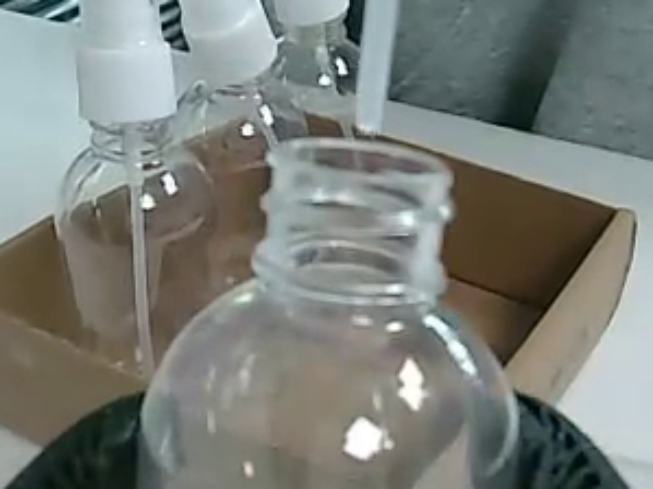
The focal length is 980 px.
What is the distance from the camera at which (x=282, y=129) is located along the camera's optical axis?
0.927 feet

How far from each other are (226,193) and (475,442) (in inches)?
6.29

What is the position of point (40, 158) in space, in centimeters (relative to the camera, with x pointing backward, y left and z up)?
(-46.2, 13.2, 4.0)

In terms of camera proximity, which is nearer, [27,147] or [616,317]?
[616,317]

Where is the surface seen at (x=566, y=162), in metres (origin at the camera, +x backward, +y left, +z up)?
(-0.453, -0.111, 0.038)

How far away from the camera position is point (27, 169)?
1.488 feet

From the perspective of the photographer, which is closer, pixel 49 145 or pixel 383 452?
pixel 383 452

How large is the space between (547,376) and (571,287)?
2.8cm

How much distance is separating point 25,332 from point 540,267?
0.18 metres

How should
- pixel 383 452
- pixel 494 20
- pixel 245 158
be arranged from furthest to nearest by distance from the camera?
pixel 494 20 → pixel 245 158 → pixel 383 452

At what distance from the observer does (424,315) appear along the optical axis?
11.2cm

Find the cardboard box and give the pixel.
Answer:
[568,276]

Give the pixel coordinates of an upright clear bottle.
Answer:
(324,409)

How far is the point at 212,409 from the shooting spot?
11.2 cm

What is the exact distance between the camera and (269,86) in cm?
27.5

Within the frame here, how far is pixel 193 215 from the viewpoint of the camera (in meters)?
0.25

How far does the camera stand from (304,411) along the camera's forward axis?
0.357 feet

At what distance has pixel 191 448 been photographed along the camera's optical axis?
11.3 cm
